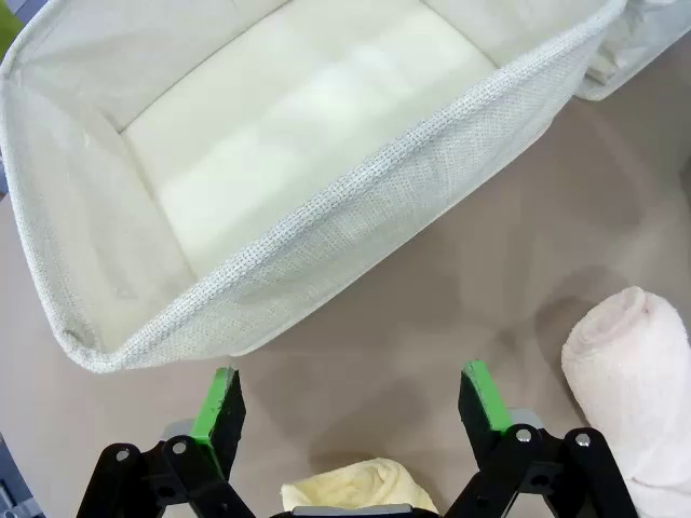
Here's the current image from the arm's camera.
### which one closer to camera, point <140, 386> or point <247, 338>?
point <247, 338>

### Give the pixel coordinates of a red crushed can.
No red crushed can in view, so I can't say.

### Where in the image can you see the yellow towel?
<361, 487>

### How far back from the lens is point <368, 29>? (in centimeters)
about 25.9cm

